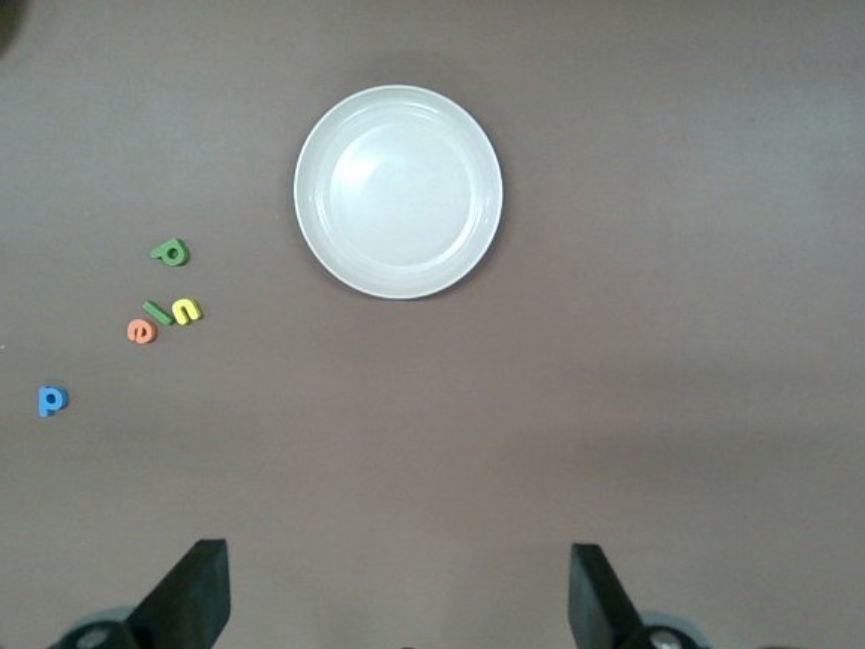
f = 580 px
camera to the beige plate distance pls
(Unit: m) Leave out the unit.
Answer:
0.572
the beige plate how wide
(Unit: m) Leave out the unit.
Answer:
0.203
